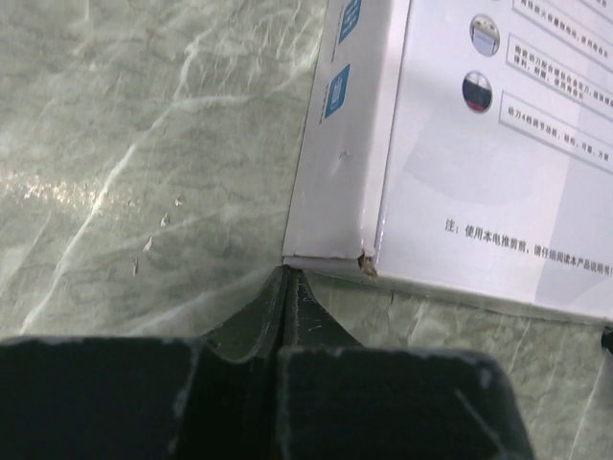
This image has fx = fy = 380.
the spot at (549, 95) depth value (centimeters) = 13.2
the spot at (73, 196) to the spot at (324, 329) dist (centimeters) = 9.8
depth at the spot at (47, 192) (centimeters) = 12.3
camera-to-spot at (421, 129) distance (centimeters) = 10.8
the spot at (247, 229) observed depth (centimeters) = 14.9
depth of the spot at (324, 329) (centimeters) = 8.7
depth at the spot at (592, 430) (centimeters) = 23.1
